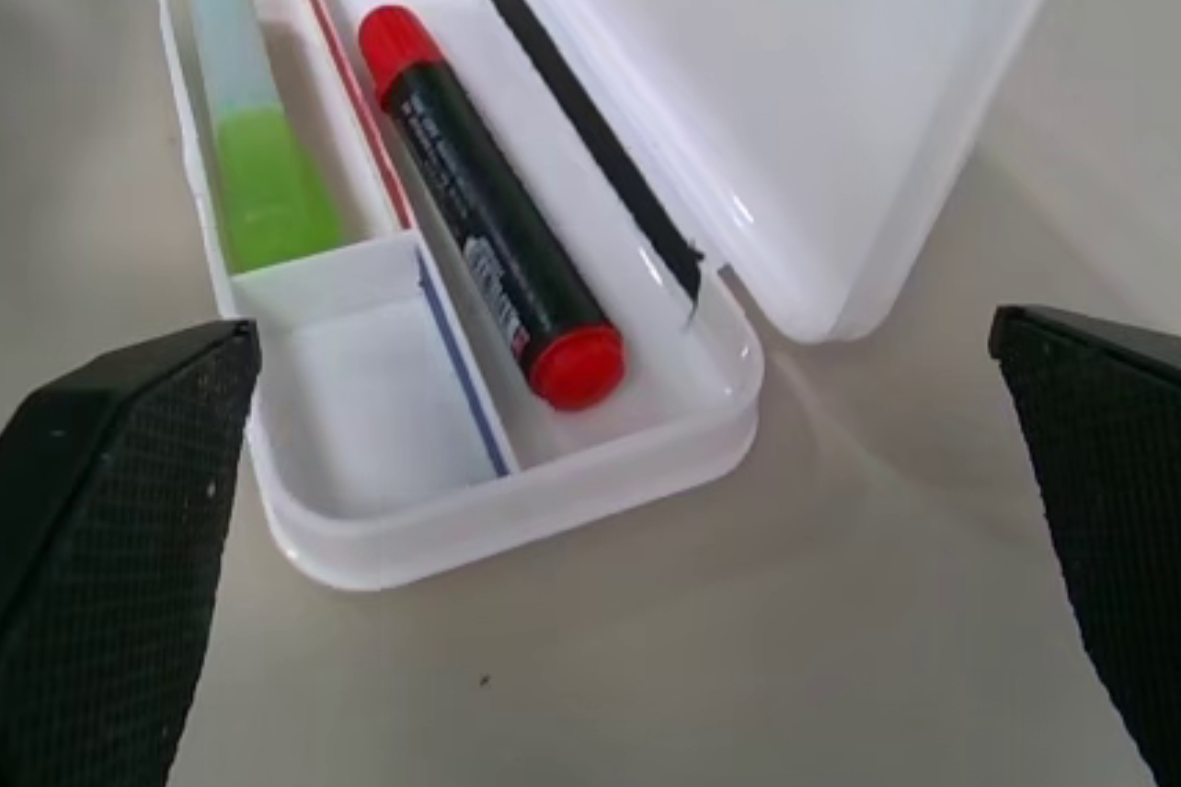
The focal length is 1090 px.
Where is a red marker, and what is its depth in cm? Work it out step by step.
Pixel: (489, 211)
Edge pixels: (450, 230), (522, 184)
Apparent size = sqrt((522 - 450)^2 + (230 - 184)^2) = 85 px
True size ≈ 1.5 cm
Depth = focal length * true size / apparent size = 1090 * 1.5 / 85 = 19.2 cm
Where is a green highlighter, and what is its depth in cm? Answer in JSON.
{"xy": [246, 111], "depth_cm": 20.6}
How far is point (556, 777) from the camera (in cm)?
13.6
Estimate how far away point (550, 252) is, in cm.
18.3
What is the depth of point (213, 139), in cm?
21.0
